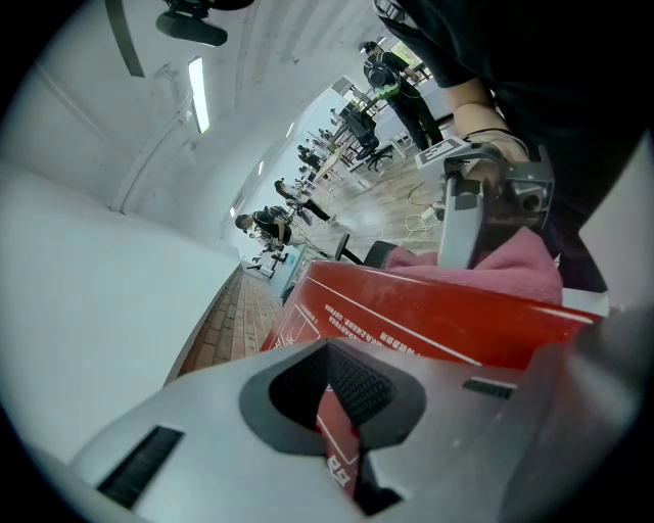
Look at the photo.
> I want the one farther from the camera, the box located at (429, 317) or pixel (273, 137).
pixel (273, 137)
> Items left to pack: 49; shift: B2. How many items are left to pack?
49 items
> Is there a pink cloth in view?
Yes, there is.
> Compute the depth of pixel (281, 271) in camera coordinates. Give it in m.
2.54
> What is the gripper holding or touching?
It is right up against a red box with white printing, but whether it has a grip on it isn't clear.
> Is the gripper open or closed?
Partly open.
